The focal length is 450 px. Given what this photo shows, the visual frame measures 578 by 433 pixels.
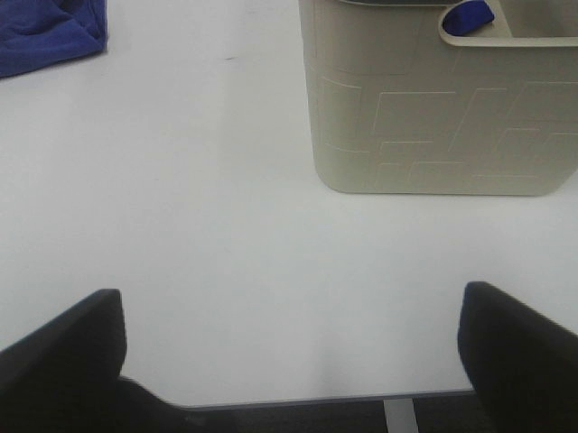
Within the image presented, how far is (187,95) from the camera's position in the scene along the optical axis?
1.504ft

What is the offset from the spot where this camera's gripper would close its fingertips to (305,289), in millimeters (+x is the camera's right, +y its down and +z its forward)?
(12, 34, 215)

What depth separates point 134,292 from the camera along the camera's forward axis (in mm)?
336

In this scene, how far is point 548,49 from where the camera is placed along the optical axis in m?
0.233

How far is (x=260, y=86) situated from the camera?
0.465 m

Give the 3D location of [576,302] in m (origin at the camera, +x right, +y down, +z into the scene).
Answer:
(0.205, 0.073, 0.325)

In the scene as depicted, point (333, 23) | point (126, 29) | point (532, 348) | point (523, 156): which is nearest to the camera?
point (532, 348)

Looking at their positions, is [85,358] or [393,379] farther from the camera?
[393,379]

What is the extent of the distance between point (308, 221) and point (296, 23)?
272 millimetres

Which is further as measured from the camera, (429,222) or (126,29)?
(126,29)

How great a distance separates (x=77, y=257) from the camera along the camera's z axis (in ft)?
1.157

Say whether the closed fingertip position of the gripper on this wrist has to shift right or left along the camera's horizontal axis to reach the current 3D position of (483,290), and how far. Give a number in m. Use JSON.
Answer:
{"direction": "right", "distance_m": 0.047}

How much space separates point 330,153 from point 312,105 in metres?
0.043

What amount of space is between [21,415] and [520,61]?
10.24 inches

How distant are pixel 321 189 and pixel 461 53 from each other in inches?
6.88

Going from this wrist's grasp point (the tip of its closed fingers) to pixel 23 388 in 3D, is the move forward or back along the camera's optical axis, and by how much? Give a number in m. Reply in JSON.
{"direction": "back", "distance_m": 0.044}

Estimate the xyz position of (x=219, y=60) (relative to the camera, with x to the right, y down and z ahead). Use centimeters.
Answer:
(-7.5, -15.2, 49.0)

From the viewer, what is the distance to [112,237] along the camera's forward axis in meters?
0.363

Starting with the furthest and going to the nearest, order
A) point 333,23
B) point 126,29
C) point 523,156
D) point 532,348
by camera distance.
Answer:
point 126,29 > point 523,156 > point 333,23 > point 532,348

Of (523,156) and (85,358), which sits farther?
(523,156)

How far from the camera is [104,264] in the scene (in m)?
0.349

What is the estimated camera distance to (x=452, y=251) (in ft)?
1.152

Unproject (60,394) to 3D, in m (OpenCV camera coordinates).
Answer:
(-0.044, 0.038, 0.088)

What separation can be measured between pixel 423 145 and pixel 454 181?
5.8 centimetres

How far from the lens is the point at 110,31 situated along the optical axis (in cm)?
52.0

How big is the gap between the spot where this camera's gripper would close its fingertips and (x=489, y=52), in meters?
0.190

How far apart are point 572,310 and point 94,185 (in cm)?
38.6
